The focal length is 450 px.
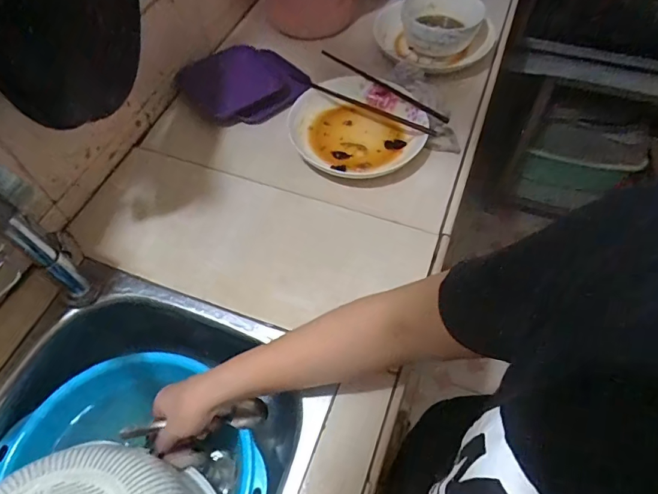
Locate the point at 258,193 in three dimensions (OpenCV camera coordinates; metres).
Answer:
(-0.100, -0.076, 0.637)

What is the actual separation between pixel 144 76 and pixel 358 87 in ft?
1.070

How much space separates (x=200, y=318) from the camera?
550mm

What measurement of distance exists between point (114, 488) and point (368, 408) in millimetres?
250

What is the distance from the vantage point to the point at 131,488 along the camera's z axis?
0.394 metres

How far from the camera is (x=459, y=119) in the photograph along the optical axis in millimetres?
840

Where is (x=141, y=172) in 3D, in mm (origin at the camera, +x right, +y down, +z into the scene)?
(-276, -110, 659)

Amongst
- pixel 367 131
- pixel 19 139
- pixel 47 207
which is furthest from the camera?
pixel 367 131

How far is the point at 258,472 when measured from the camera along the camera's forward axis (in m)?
0.488

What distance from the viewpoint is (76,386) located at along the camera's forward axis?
52.0cm

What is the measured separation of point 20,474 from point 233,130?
1.637 feet

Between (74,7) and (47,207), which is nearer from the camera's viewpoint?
(74,7)

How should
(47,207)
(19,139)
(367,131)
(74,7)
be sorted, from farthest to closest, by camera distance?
(367,131) → (47,207) → (19,139) → (74,7)

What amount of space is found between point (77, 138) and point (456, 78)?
0.580 m

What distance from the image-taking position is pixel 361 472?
0.450 metres

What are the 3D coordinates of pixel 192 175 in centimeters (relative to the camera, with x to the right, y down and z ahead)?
(-19.8, -10.3, 64.9)

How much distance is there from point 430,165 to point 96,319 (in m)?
0.493

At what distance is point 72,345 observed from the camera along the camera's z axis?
552 millimetres

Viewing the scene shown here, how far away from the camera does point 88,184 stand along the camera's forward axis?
62.0cm

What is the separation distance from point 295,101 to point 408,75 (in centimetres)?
18.9

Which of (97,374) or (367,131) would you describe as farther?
(367,131)

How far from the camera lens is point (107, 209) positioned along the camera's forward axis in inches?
24.73
